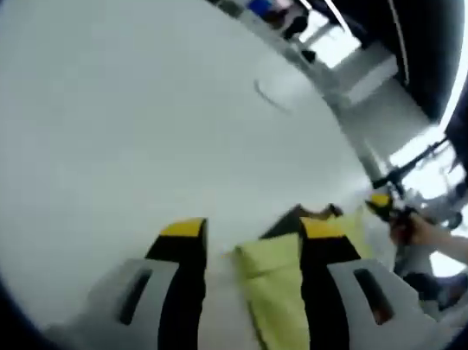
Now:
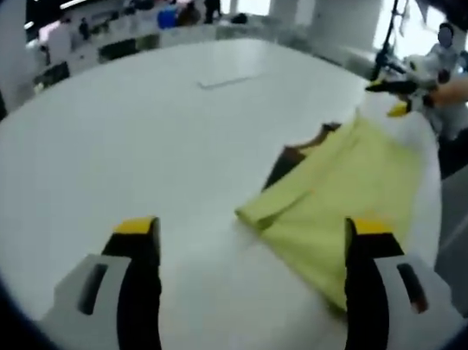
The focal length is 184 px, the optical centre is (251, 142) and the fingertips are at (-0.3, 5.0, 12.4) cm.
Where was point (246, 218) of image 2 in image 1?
[241, 258]
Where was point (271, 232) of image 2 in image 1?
[255, 284]
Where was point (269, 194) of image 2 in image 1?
[263, 246]
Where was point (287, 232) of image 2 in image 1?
[269, 291]
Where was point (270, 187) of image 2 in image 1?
[266, 240]
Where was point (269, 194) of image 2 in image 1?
[263, 245]
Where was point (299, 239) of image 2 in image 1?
[277, 302]
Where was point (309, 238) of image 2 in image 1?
[285, 305]
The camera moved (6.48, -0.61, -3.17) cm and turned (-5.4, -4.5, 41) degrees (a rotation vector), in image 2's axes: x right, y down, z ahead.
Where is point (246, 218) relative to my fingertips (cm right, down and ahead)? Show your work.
Same point in image 1: (241, 258)
Lens distortion: too large to triangulate
Estimated depth: about 17.7 cm
Right of the camera: about -0.5 cm
Down from the camera: about 7.7 cm
From the fingertips = (right, down, depth) - fingertips = (-0.5, 7.7, 17.7) - (-0.3, 5.0, 12.4) = (-0.2, 2.7, 5.3) cm
If I closed now, would that point be between the fingertips? no
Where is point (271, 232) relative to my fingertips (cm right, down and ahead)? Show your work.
Same point in image 1: (255, 284)
Lens distortion: too large to triangulate
Estimated depth: about 16.4 cm
Right of the camera: about 2.0 cm
Down from the camera: about 8.7 cm
From the fingertips = (right, down, depth) - fingertips = (2.0, 8.7, 16.4) - (-0.3, 5.0, 12.4) = (2.3, 3.7, 4.0) cm
If I closed now, would that point be between the fingertips? no
